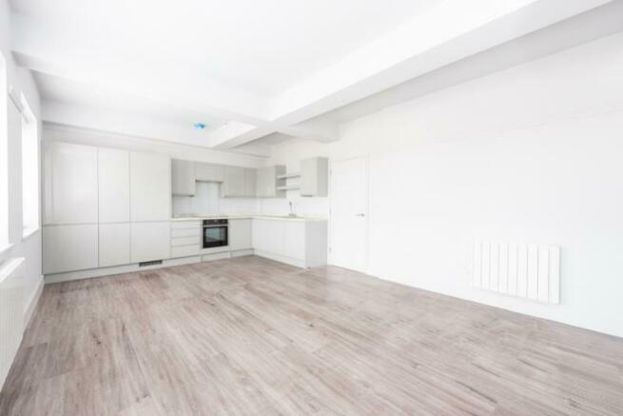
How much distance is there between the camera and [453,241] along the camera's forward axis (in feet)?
11.9

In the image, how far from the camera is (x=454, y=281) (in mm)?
3598

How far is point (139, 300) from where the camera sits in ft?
11.1

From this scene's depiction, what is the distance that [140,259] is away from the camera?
4.78 m

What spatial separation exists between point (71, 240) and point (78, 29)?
3.10 metres

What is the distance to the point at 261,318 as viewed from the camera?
2.89 metres

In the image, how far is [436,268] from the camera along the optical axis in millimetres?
3781

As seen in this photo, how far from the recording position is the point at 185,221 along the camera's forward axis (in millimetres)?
5320

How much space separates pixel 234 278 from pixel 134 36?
3.35 m

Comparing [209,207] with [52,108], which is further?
[209,207]

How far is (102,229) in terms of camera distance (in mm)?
4398

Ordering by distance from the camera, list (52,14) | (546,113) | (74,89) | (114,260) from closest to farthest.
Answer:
(52,14) < (546,113) < (74,89) < (114,260)

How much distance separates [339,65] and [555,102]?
2.29 metres

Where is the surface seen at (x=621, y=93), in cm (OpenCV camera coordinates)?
(282, -104, 248)

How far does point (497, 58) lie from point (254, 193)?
5.33 m

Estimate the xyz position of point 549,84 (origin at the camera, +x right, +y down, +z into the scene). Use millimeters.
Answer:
(2490, -1295, 2854)

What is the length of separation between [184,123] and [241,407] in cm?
504

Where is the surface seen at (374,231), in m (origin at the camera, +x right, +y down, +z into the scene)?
(1.06, 0.40, 4.59)

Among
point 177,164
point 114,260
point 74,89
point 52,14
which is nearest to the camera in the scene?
point 52,14

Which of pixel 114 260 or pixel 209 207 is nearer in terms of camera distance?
pixel 114 260

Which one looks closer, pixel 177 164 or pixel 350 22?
pixel 350 22

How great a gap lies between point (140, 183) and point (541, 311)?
5.97 meters

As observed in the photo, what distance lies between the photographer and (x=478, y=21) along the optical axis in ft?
6.41
